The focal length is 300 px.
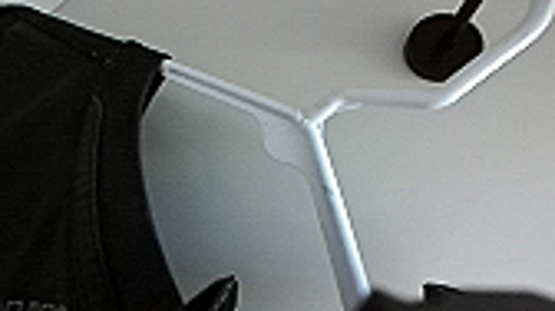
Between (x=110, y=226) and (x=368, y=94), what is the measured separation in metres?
0.18

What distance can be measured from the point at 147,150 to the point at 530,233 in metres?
0.26

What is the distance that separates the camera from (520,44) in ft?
0.65

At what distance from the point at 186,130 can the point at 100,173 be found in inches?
3.25

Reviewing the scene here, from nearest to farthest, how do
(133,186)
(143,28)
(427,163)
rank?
(133,186) < (427,163) < (143,28)

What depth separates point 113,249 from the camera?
133 millimetres

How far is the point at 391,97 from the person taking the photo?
20.3 centimetres

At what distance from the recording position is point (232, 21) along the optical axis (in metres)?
0.24

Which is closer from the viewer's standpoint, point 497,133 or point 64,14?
point 497,133

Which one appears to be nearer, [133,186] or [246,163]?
[133,186]

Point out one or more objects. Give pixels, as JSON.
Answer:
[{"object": "hanger", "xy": [312, 143]}, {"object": "garment", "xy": [71, 167]}]

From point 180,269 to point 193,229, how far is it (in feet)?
0.09

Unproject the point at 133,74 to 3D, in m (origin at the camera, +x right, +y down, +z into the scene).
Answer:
(-0.079, -0.050, 0.166)

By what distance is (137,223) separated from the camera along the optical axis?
5.38 inches

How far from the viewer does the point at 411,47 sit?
0.21 meters

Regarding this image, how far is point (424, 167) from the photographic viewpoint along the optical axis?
190mm

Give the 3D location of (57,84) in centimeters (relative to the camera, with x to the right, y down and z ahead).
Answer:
(-13.0, -4.8, 17.7)

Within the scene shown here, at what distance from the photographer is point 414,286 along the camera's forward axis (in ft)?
0.57
